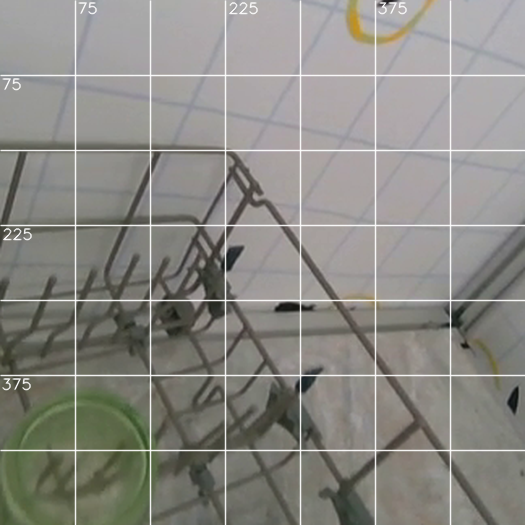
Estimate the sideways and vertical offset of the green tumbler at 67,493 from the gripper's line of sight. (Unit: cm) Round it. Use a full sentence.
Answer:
To line the gripper up with the green tumbler at 67,493, it should move 8 cm left and 14 cm down.
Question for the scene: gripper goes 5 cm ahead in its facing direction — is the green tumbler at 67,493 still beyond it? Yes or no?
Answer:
Yes
